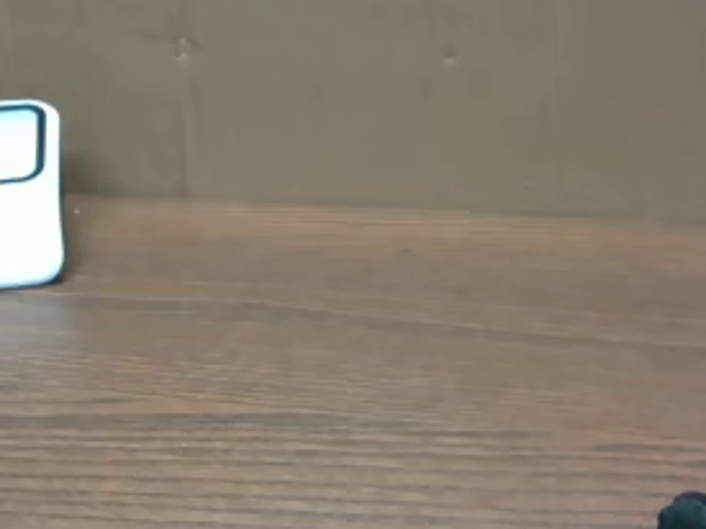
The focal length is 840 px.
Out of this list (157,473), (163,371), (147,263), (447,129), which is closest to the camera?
(157,473)

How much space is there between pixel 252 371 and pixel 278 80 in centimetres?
24.7

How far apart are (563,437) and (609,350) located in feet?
0.281

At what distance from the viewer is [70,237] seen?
57.9 cm

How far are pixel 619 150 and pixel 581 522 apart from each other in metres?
0.322

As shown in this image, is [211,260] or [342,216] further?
[342,216]

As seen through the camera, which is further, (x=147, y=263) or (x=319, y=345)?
(x=147, y=263)

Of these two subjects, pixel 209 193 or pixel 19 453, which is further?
pixel 209 193

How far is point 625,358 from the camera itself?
0.468 meters

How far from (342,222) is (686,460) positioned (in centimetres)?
29.2

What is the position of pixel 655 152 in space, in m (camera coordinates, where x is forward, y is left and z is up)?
(0.603, -0.209, 0.078)

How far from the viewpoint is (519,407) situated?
0.427m

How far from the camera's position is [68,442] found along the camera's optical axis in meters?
0.386

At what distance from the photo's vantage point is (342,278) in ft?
1.761

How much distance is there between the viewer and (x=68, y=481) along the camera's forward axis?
36.3 centimetres

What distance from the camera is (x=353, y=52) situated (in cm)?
58.8

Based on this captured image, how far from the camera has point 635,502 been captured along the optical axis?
0.372m

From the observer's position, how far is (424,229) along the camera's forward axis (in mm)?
607

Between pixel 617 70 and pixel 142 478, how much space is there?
412mm

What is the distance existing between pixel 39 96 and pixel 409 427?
40.3 cm

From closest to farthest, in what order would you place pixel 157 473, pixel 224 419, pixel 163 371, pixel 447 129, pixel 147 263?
pixel 157 473 < pixel 224 419 < pixel 163 371 < pixel 147 263 < pixel 447 129

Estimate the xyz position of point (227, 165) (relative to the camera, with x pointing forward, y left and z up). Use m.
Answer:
(0.636, 0.098, 0.077)

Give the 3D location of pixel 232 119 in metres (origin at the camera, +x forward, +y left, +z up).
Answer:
(0.618, 0.092, 0.109)
